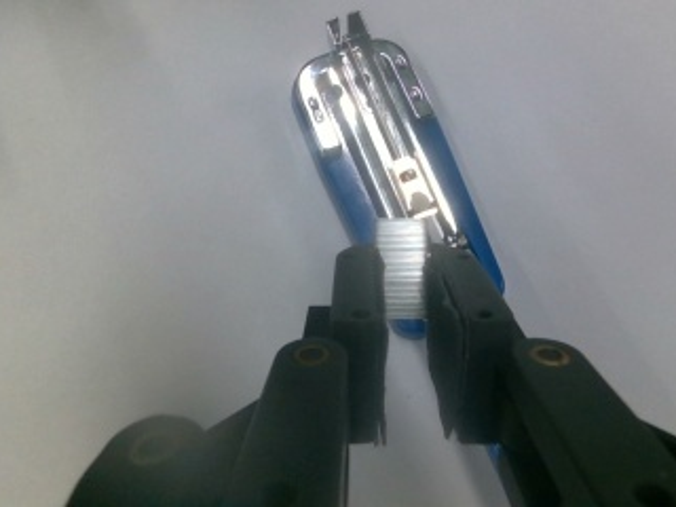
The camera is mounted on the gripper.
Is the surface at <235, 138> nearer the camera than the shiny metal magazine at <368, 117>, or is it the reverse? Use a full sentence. Comparing the surface at <235, 138> and the shiny metal magazine at <368, 117>, the smaller distance from the camera belongs to the shiny metal magazine at <368, 117>.
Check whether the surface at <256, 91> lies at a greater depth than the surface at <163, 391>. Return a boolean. true
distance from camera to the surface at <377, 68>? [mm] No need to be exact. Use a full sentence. The photo places the surface at <377, 68> at a depth of 190 mm.
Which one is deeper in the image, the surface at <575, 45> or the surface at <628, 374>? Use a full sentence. Of the surface at <628, 374> and the surface at <575, 45>, the camera is farther from the surface at <575, 45>.
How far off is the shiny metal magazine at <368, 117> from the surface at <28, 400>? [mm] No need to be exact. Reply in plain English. Straight-line distance, the surface at <28, 400> to the shiny metal magazine at <368, 117>: 181 mm.
